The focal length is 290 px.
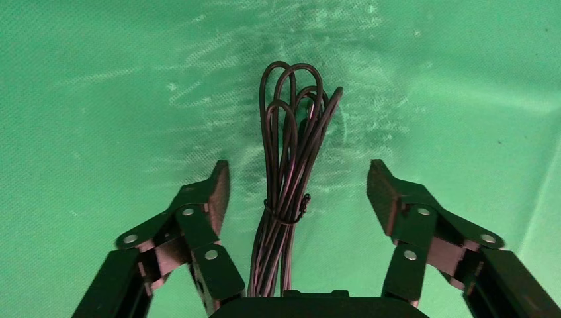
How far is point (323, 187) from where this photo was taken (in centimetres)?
17.0

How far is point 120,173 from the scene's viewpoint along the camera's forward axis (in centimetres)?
15.3

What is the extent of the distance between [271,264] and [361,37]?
0.132m

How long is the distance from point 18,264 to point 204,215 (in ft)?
0.431

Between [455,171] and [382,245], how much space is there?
6.5 cm

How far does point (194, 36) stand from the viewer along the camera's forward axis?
14.2cm

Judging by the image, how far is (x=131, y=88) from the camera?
0.144m

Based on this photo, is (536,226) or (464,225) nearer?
(464,225)

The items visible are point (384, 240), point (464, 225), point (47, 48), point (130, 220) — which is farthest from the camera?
point (384, 240)

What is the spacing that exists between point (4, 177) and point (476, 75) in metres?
0.261

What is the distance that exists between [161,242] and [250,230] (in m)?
0.073

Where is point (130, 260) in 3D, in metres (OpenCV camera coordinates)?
(-0.047, 0.030, 0.088)

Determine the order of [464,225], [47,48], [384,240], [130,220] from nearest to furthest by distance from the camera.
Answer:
[464,225]
[47,48]
[130,220]
[384,240]

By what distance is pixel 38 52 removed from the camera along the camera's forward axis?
0.443 ft

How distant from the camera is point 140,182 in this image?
155mm

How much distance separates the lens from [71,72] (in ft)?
0.455

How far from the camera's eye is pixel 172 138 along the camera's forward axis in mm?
152

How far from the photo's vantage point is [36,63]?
0.446 ft

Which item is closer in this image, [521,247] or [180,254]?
[180,254]

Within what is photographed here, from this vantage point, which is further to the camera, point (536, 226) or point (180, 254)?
point (536, 226)

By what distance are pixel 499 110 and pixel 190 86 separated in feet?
0.591

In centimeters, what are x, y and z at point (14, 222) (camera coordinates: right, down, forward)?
(-14.2, 3.2, 15.2)

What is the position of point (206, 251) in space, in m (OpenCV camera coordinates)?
(-0.024, 0.028, 0.089)
